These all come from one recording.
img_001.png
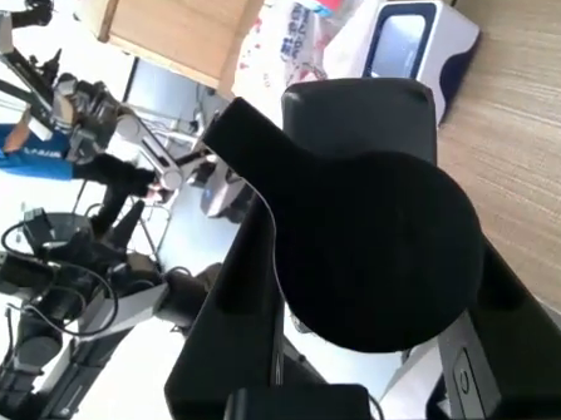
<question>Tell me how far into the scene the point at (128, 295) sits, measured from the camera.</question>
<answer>~60.2 centimetres.</answer>
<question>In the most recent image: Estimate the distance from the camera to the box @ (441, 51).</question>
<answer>~38.2 centimetres.</answer>
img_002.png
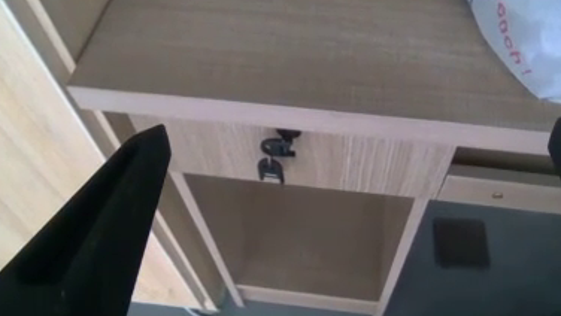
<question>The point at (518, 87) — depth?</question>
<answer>~38.3 centimetres.</answer>
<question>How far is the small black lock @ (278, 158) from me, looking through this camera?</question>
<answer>~46.4 centimetres.</answer>
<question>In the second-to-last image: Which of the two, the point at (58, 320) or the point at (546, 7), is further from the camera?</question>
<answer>The point at (58, 320).</answer>
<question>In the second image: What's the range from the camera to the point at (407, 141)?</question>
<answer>~39.0 centimetres.</answer>
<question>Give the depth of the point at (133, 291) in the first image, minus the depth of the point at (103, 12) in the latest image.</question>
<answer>14.9 centimetres.</answer>
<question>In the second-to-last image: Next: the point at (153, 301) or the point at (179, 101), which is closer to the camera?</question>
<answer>The point at (153, 301).</answer>
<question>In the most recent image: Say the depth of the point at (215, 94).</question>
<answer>~39.4 centimetres.</answer>
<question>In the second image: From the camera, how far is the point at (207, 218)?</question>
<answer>~69.5 centimetres.</answer>
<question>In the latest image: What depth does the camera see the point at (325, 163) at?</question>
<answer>~46.9 centimetres.</answer>
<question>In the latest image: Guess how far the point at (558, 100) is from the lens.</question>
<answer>~35.4 centimetres.</answer>
